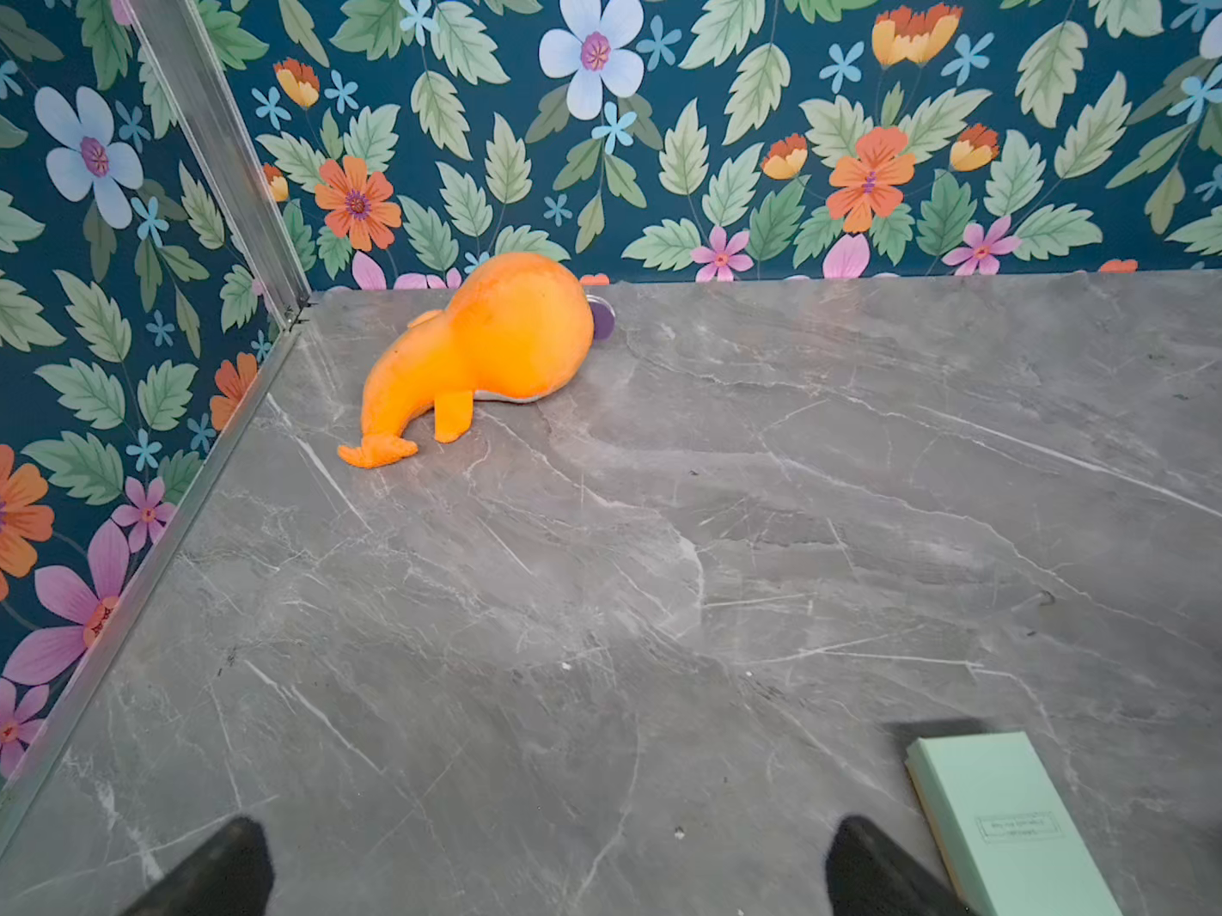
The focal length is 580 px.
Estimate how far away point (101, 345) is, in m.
0.453
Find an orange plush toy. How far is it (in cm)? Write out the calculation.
Pixel: (502, 349)
Endpoints: (351, 464), (577, 280)
Span in pixels = sqrt((577 - 351)**2 + (464 - 280)**2) = 291 px
True span ~ 21.9 cm
Distance from the camera = focal length * true span / span in pixels = 580 * 21.9 / 291 = 43.6 cm
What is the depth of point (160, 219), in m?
0.507
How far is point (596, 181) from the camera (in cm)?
54.1
